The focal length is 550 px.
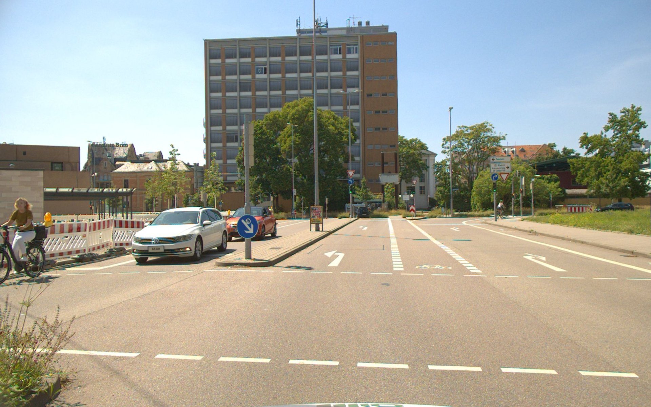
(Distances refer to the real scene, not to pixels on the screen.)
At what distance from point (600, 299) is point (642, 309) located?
2.72ft

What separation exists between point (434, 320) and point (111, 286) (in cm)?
672

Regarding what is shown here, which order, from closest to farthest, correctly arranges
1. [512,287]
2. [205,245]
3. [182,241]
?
[512,287], [182,241], [205,245]

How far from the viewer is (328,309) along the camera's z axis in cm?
823

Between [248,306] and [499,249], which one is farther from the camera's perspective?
[499,249]

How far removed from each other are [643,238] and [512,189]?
59.8 metres

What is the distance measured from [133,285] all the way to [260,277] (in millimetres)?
2521

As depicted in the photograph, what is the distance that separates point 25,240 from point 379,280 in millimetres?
7999

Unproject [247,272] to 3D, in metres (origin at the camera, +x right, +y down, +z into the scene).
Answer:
(-1.87, 1.56, 12.34)

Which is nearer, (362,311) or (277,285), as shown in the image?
(362,311)

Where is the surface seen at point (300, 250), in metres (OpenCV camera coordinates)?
(-0.98, 1.58, 17.94)

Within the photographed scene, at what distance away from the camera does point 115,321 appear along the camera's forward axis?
23.9 feet

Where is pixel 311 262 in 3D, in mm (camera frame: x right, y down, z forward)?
(-508, 1580, 14508)

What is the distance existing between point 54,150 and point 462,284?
53.3 metres

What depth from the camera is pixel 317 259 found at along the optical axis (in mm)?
15246

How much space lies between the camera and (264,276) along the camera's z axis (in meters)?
11.8

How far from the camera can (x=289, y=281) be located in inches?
437

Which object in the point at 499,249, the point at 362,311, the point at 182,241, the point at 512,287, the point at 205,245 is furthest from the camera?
the point at 499,249

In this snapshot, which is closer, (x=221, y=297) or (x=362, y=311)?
(x=362, y=311)

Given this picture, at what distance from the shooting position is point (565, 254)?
17.3 meters

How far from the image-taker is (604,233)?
25.1m

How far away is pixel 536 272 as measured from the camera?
1281 cm

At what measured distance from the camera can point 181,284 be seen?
10.8 meters
